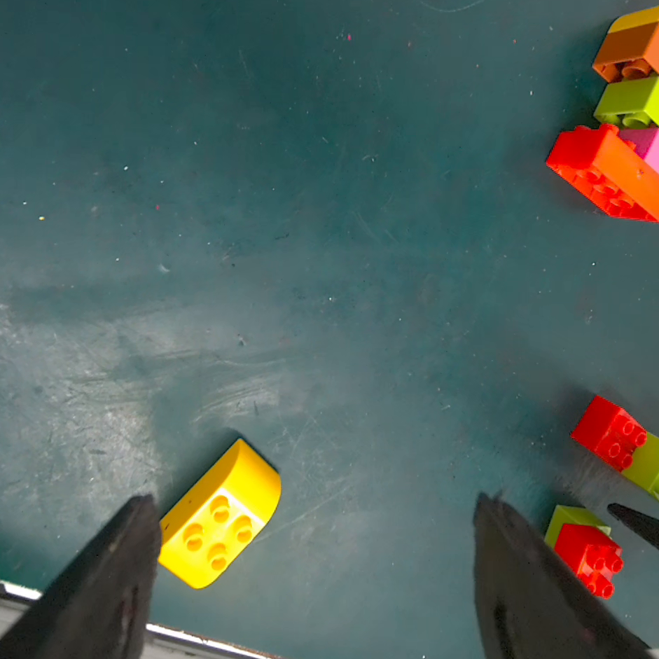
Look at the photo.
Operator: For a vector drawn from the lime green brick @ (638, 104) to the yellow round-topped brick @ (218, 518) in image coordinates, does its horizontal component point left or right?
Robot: left
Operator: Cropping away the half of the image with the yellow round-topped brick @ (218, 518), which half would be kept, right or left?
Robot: right
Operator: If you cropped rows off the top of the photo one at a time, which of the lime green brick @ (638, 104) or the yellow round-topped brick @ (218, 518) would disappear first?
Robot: the lime green brick
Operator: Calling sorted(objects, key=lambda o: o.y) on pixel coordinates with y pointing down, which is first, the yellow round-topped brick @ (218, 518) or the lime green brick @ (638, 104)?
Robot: the lime green brick
